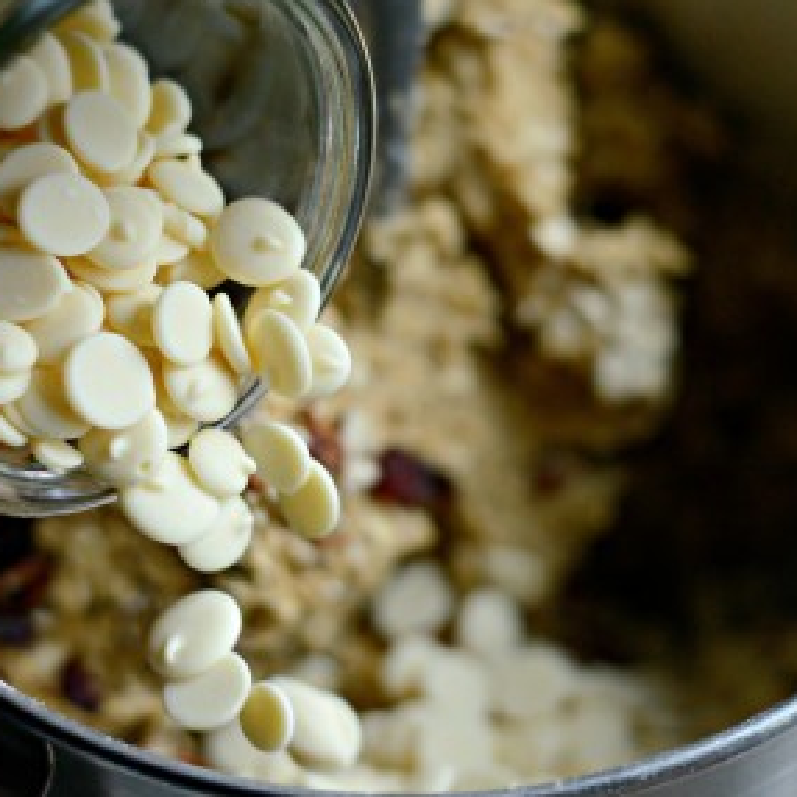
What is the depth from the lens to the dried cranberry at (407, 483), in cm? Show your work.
Edge pixels: (378, 472), (453, 492)
Real span across the view ≈ 2.3 cm
Apparent span = √((453 − 378)² + (492 − 472)²) = 78 px
Focal length ≈ 2100 px
Depth = focal length × real span ÷ apparent span = 2100 × 2.3 ÷ 78 = 61.9 cm
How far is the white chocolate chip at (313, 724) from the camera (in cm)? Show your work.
Edge pixels: (268, 682), (356, 762)
Real span across the view ≈ 3.0 cm
Apparent span = √((356 − 268)² + (762 − 682)²) = 119 px
Depth = focal length × real span ÷ apparent span = 2100 × 3.0 ÷ 119 = 52.9 cm
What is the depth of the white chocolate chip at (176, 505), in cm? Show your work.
Edge pixels: (144, 476), (197, 538)
Real span across the view ≈ 1.8 cm
Apparent span = √((197 − 144)² + (538 − 476)²) = 82 px
Depth = focal length × real span ÷ apparent span = 2100 × 1.8 ÷ 82 = 46.1 cm
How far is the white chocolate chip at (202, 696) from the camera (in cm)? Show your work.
Edge pixels: (168, 714), (251, 673)
Real span across the view ≈ 2.1 cm
Apparent span = √((251 − 168)² + (714 − 673)²) = 93 px
Depth = focal length × real span ÷ apparent span = 2100 × 2.1 ÷ 93 = 47.4 cm
